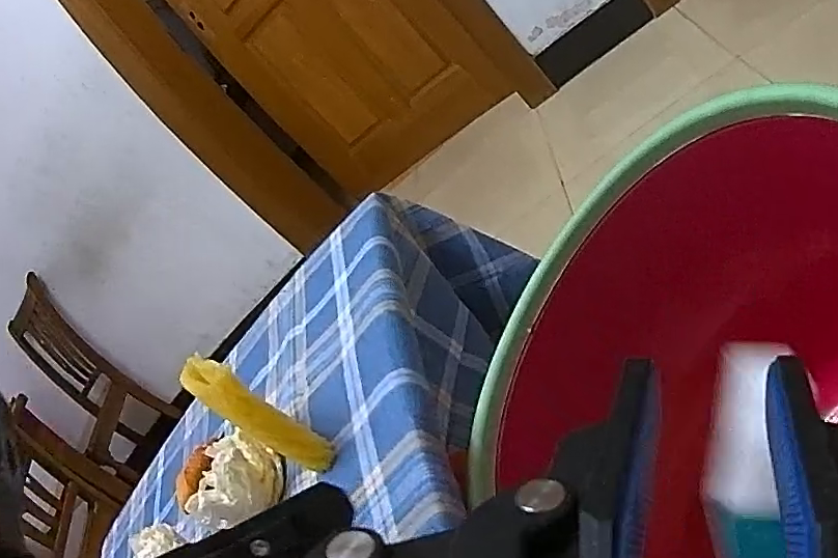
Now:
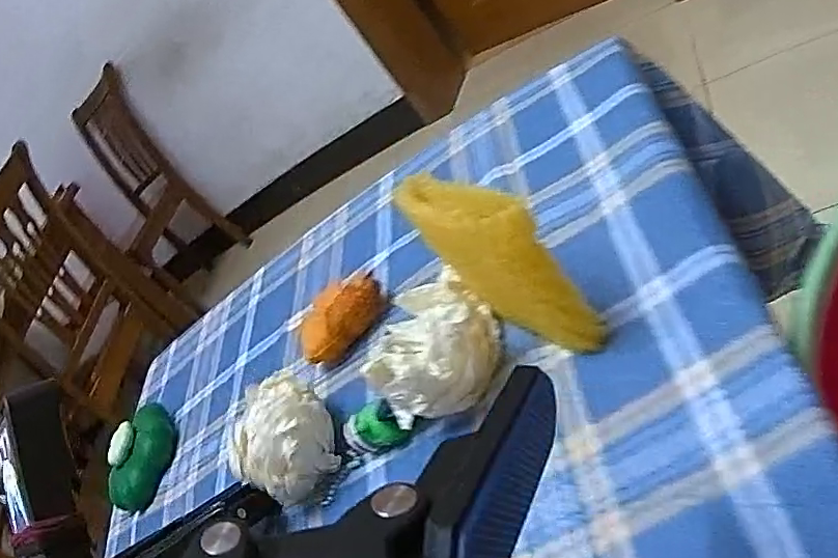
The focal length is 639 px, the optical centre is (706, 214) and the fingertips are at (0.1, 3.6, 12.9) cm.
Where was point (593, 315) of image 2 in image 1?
[322, 442]
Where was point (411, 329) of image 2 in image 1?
[212, 472]
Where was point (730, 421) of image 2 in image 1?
[388, 510]
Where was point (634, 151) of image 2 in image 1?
[363, 299]
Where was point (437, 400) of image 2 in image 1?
[236, 521]
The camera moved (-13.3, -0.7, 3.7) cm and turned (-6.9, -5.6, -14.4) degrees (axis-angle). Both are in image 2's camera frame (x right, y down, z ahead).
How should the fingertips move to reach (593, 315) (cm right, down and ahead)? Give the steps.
Same point in image 1: (322, 442)
Lens distortion: too large to triangulate
Depth ≈ 23.3 cm
Right of the camera = (x - centre x) · depth / focal length = (593 - 706) · 23.3 / 639 = -4.1 cm
Down from the camera = (y - centre y) · depth / focal length = (315 - 214) · 23.3 / 639 = 3.7 cm
From the fingertips = (right, down, depth) - fingertips = (-4.1, 3.7, 23.3) - (0.1, 3.6, 12.9) = (-4.2, 0.1, 10.4) cm
If I closed now, would that point be between the fingertips? no
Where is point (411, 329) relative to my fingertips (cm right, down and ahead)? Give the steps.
Same point in image 1: (212, 472)
Lens distortion: too large to triangulate
Depth ≈ 23.5 cm
Right of the camera ≈ -11.9 cm
Down from the camera ≈ 4.6 cm
From the fingertips = (right, down, depth) - fingertips = (-11.9, 4.6, 23.5) - (0.1, 3.6, 12.9) = (-12.0, 1.0, 10.6) cm
If I closed now, would that point be between the fingertips? no
